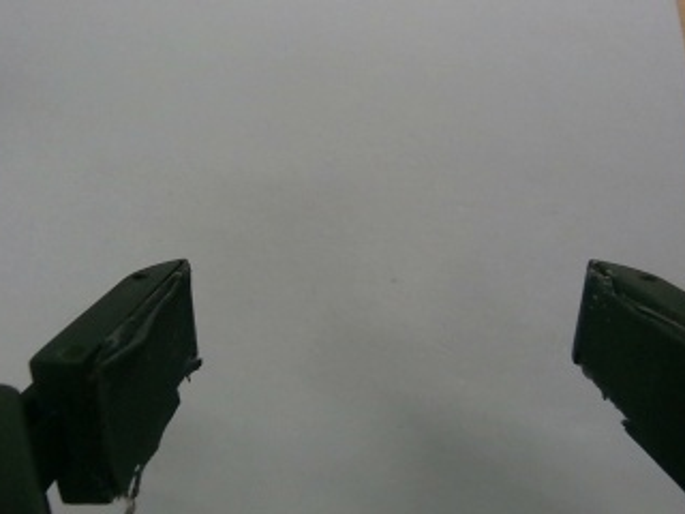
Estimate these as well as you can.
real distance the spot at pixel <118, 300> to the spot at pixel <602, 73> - 243 millimeters.
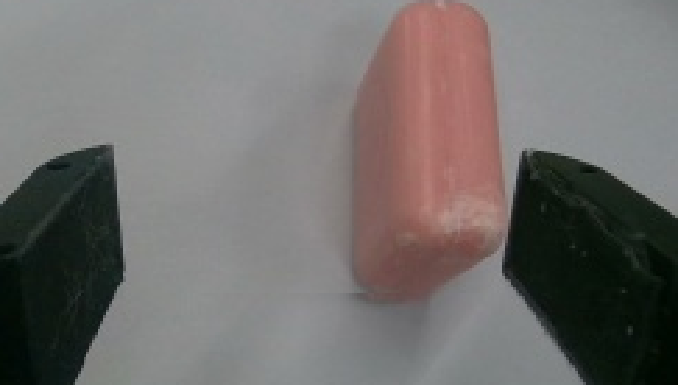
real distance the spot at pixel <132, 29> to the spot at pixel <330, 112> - 78 millimeters.
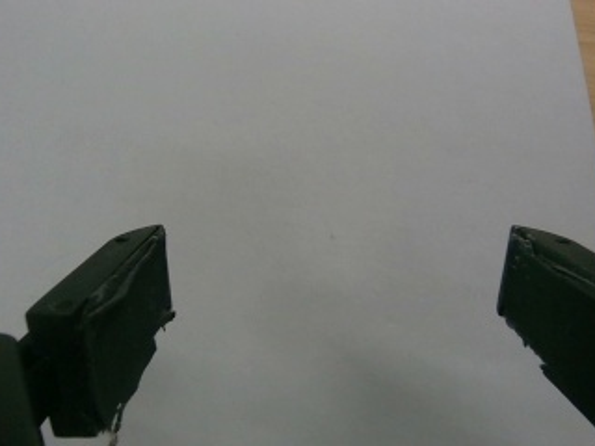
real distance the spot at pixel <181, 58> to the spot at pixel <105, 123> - 57 millimeters.
